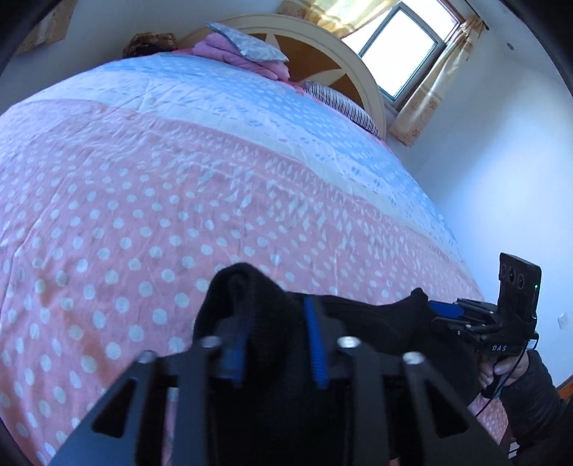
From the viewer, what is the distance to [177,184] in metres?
0.19

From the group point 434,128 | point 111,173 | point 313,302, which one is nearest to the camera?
point 313,302

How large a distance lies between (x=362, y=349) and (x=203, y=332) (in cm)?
8.3

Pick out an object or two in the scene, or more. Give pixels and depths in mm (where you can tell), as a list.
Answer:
- pink polka-dot bedspread [143,222]: 143 mm
- arched headboard [322,43]

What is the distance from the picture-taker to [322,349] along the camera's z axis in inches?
2.94

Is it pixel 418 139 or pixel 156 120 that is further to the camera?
pixel 418 139

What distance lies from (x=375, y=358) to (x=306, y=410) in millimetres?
44

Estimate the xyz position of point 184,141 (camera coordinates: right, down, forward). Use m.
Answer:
(-0.119, -0.129, 0.233)

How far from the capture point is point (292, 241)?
21.6 centimetres

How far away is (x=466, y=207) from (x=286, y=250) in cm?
193.1

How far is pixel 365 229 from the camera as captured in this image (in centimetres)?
30.6

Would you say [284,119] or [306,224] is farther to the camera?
[284,119]

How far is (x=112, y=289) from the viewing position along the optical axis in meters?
0.10

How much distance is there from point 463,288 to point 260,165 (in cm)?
55.2

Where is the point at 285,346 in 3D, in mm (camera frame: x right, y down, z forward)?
(3, 49, 97)

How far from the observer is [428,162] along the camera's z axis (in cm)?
177.6

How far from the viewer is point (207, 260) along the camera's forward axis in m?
0.15

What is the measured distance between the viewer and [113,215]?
0.13 meters
